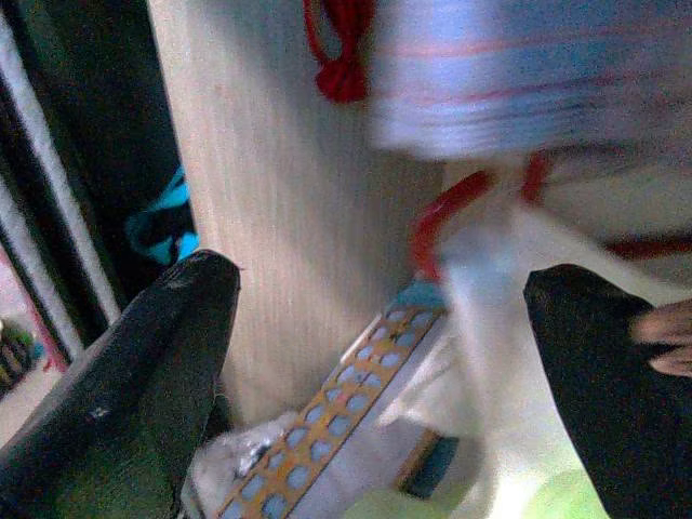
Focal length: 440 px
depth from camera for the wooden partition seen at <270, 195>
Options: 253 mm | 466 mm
466 mm
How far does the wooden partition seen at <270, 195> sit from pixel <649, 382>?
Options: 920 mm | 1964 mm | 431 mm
431 mm
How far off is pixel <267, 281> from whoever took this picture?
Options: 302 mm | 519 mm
519 mm
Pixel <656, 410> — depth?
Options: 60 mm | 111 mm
60 mm
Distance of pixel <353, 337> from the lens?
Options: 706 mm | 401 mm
706 mm
